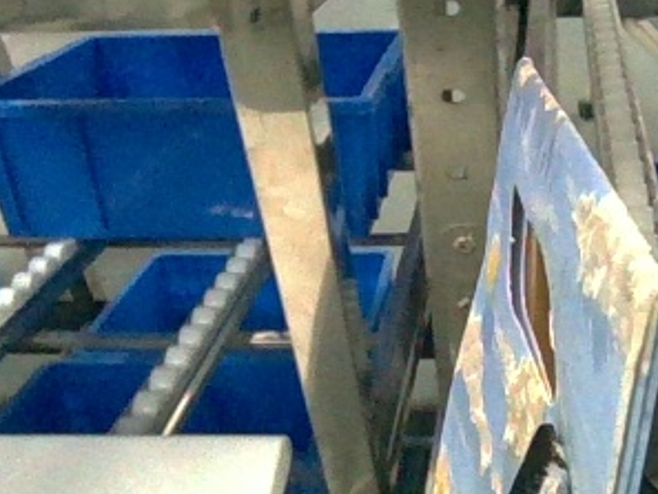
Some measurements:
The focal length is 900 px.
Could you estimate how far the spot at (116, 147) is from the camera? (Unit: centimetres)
About 101.6 cm
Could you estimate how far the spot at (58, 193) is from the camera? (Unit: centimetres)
About 105.6 cm
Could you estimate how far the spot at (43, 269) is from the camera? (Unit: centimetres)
About 108.2 cm
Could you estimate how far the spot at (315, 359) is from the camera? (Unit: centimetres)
About 54.4 cm
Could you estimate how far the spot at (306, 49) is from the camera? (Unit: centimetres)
About 45.4 cm
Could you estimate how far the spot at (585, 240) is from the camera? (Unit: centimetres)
About 9.0 cm
